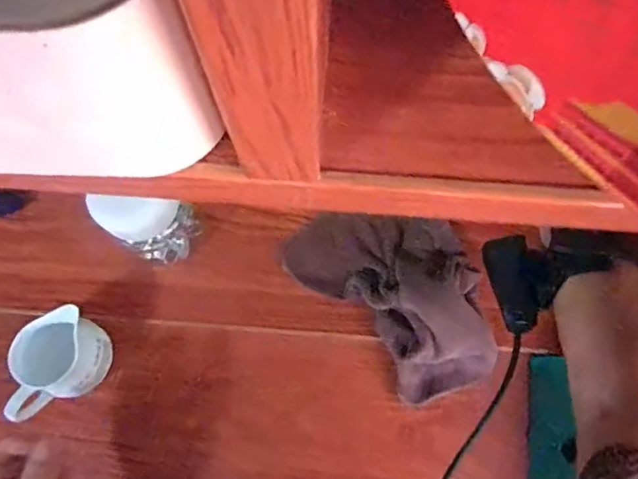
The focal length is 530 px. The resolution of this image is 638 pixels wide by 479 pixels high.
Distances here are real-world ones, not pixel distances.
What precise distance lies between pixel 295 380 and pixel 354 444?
80mm

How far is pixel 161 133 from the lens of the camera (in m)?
0.13

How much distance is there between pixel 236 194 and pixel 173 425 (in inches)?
16.49

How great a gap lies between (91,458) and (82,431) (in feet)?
0.08

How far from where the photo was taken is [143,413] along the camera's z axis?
1.641 feet

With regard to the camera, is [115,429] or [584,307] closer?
[584,307]

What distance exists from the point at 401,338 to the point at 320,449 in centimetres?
13.1

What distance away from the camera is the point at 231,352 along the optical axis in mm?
518

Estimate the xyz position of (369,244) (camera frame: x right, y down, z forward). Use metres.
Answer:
(0.048, 0.005, 0.498)

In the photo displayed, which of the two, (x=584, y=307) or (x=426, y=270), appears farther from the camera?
(x=426, y=270)

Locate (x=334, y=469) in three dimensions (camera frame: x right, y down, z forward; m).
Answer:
(0.015, 0.213, 0.489)

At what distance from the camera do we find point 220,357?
20.39 inches

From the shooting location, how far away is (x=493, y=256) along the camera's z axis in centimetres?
42.3

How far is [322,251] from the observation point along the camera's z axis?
1.674ft

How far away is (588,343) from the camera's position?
13.41 inches

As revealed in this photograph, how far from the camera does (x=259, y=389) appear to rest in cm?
51.1

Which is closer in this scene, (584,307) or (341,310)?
(584,307)

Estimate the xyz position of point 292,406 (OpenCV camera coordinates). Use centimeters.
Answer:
(-2.5, 15.9, 50.4)

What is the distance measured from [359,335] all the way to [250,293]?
115mm

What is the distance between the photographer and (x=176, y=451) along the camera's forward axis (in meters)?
0.50

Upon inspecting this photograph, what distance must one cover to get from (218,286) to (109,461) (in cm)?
18.5
